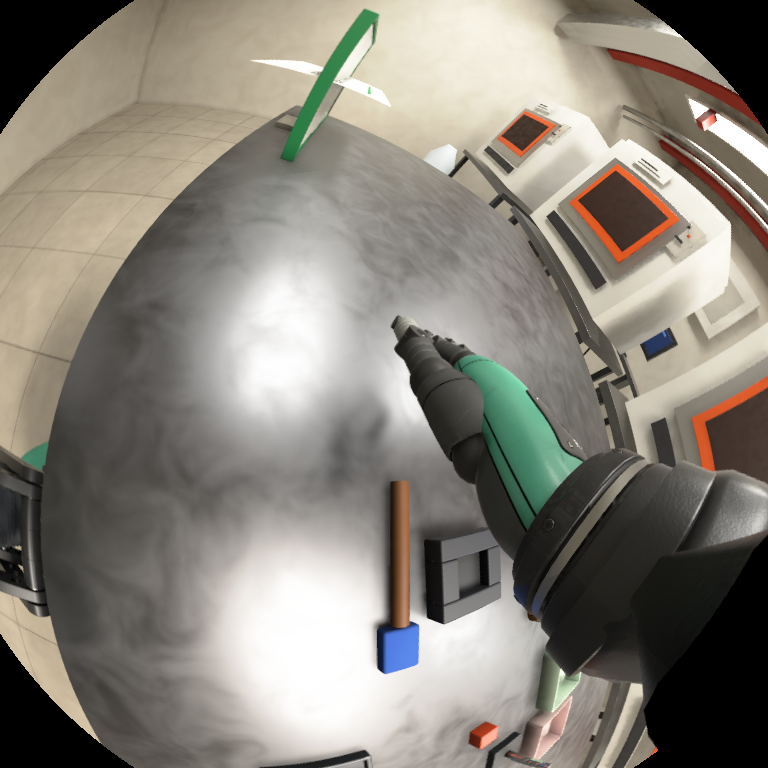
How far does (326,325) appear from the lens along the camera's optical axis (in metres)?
0.253

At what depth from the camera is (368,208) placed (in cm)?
38.8

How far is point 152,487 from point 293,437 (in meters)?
0.113

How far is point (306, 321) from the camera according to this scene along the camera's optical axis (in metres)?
0.243

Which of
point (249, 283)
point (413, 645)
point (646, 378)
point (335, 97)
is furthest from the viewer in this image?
point (646, 378)

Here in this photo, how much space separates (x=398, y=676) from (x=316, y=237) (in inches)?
18.45

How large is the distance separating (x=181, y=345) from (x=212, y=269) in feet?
0.282

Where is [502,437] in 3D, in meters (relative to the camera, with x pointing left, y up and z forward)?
(-0.038, -0.017, 0.083)

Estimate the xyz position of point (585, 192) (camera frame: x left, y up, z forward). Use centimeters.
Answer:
(-126.8, 120.5, 110.6)

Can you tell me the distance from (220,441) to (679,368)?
4617mm

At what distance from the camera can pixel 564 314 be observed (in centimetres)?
78.4

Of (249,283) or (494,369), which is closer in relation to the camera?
(494,369)

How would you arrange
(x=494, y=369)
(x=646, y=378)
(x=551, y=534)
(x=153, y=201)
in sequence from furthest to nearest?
(x=646, y=378)
(x=153, y=201)
(x=494, y=369)
(x=551, y=534)

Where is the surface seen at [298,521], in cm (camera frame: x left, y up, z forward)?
(6.1, -9.8, 17.3)

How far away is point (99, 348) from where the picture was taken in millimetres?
131

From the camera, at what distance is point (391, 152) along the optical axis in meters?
0.620

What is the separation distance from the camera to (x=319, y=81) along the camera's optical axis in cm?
21.9

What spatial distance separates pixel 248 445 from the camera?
177 mm

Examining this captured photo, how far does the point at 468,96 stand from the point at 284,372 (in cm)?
408.8

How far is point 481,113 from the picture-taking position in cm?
214.7

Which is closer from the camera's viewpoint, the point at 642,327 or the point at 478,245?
the point at 478,245

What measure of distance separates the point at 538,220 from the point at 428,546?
208.4 cm

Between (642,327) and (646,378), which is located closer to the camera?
(642,327)
